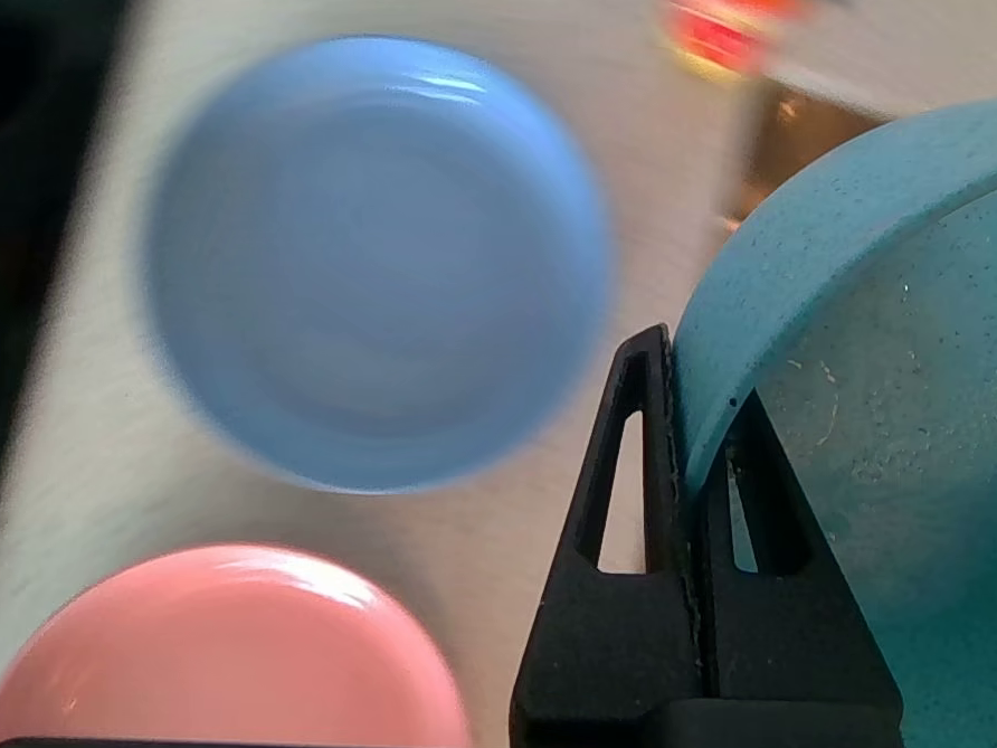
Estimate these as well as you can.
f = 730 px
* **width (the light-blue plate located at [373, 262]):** 0.211 m
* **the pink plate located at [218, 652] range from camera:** 0.327 m
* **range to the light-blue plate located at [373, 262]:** 0.344 m
